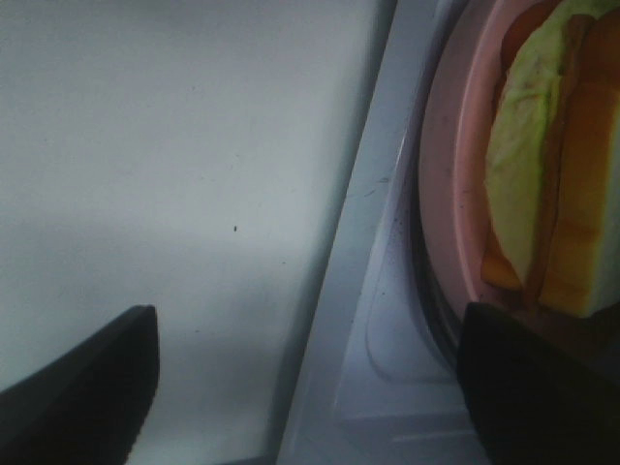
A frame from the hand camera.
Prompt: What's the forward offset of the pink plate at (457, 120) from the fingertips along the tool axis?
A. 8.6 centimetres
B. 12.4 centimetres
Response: A.

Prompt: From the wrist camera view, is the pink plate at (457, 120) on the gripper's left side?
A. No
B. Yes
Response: A.

